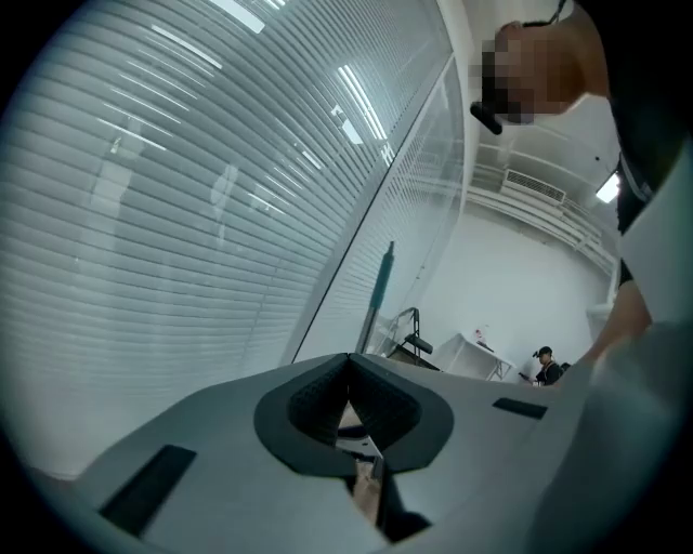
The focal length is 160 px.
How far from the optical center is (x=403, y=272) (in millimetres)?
1001

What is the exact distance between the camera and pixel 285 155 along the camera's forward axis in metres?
0.236

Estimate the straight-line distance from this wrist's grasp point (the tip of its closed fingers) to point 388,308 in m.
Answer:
1.061

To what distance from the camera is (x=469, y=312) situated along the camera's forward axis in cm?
206.3

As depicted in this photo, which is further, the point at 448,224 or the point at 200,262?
the point at 448,224

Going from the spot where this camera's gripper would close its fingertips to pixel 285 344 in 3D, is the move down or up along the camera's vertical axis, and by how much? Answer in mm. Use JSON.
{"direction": "down", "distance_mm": 152}

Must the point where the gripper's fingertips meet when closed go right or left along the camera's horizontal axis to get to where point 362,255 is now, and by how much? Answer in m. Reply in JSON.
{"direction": "right", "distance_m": 0.047}

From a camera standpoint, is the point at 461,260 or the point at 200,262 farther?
the point at 461,260

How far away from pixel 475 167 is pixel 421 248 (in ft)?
7.376

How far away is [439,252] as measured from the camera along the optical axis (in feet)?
6.055

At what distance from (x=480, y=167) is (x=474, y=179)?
0.720 feet

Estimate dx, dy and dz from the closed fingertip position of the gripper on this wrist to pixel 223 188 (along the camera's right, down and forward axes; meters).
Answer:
(-0.190, -0.184, 0.083)

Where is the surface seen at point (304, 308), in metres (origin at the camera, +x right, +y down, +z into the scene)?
(-0.118, 0.093, 0.454)

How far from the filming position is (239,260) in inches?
10.32

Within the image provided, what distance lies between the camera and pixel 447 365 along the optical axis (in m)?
2.088

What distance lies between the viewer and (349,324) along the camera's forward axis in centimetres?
71.9

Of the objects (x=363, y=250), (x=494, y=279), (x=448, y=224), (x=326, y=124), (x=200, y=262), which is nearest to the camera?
(x=200, y=262)

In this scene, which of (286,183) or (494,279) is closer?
(286,183)

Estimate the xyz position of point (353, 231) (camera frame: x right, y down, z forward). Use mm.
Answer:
(21, -131, 462)

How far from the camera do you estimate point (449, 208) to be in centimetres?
140.1

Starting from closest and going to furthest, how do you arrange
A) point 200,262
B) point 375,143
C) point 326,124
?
1. point 200,262
2. point 326,124
3. point 375,143

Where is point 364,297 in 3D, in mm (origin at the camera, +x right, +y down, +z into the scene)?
(81, 92, 716)

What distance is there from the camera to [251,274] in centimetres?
29.1

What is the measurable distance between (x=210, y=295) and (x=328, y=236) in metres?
0.289

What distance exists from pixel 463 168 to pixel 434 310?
190.9 cm

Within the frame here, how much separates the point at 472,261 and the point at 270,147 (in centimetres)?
277.7

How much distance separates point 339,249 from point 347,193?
152 mm
